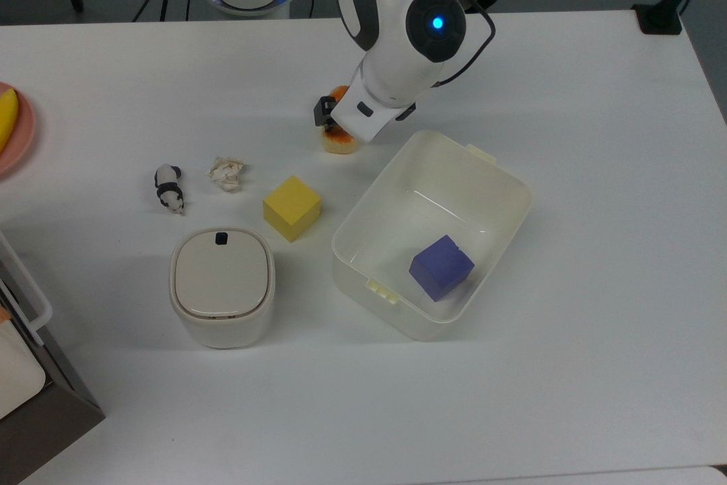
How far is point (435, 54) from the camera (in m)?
0.63
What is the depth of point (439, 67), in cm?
64.6
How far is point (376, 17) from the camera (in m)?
0.67
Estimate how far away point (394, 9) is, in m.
0.64
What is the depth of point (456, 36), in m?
0.63
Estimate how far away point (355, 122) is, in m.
0.76
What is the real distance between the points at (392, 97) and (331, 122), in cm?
19.0
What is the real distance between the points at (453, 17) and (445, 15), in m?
0.009
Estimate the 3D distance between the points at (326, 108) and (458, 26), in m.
0.26
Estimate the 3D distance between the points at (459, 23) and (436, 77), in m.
0.06
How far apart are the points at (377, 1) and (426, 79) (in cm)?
10.0
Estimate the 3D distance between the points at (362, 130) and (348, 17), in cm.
13.7
